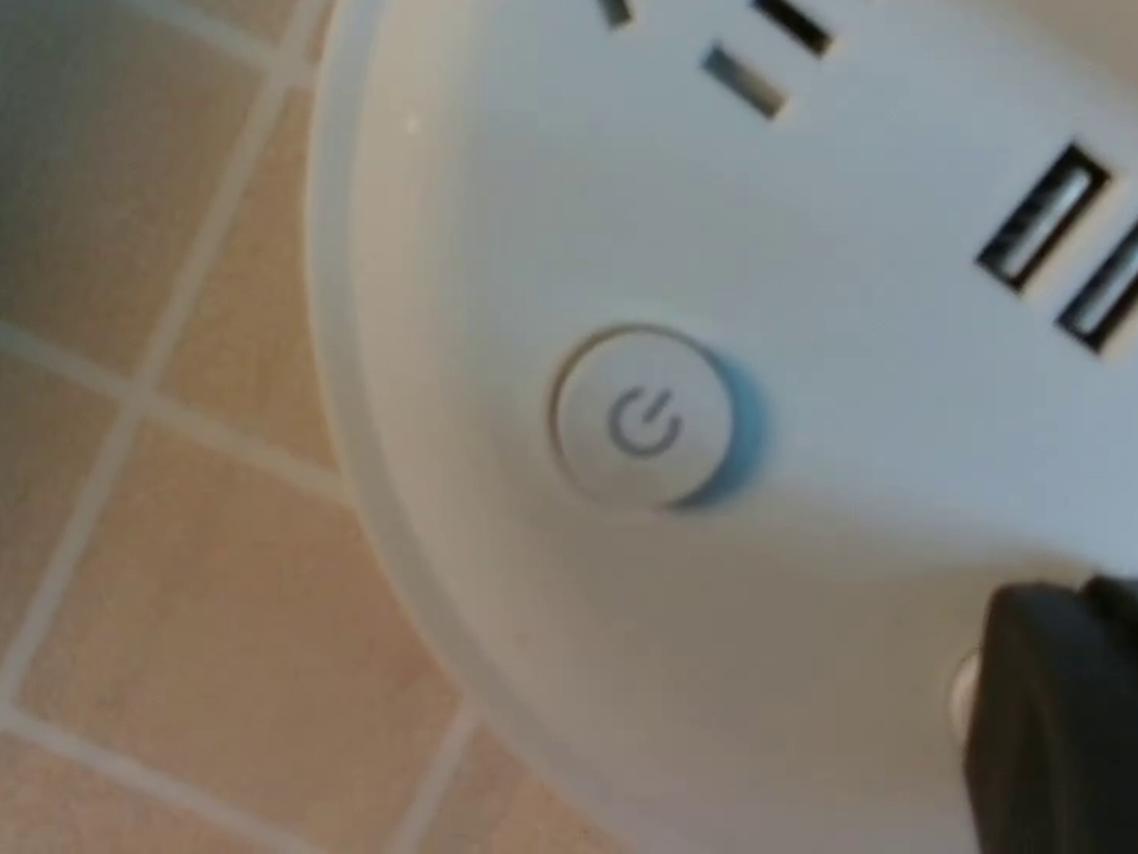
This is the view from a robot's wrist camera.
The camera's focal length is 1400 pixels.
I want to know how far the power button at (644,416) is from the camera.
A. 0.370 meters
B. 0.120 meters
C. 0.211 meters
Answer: B
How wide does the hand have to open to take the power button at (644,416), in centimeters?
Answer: 1.5 centimeters
